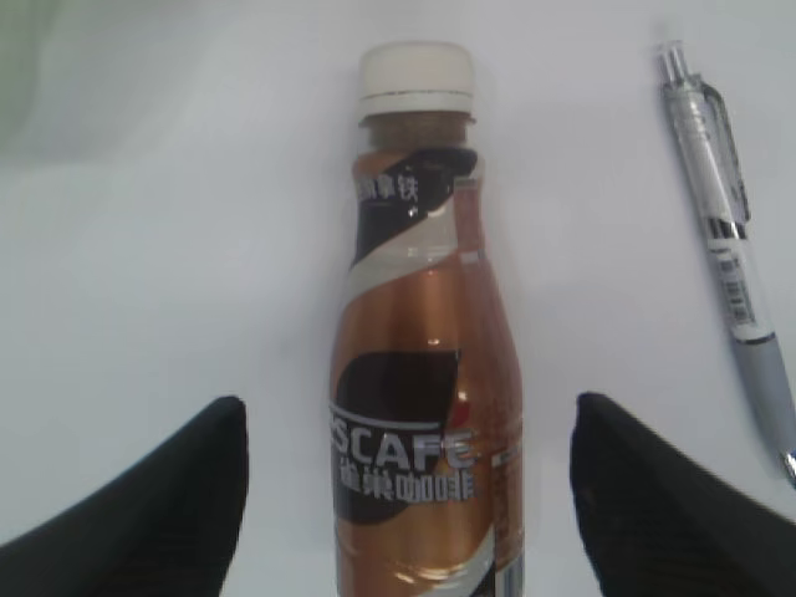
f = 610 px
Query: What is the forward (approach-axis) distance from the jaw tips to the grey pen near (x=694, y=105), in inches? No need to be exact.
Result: 4in
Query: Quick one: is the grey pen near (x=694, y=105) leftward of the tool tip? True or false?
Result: False
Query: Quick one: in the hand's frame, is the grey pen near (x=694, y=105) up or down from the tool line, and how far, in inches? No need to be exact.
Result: Up: 2in
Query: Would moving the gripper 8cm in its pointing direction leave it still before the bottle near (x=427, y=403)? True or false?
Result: False
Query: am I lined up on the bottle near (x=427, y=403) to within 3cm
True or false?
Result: True
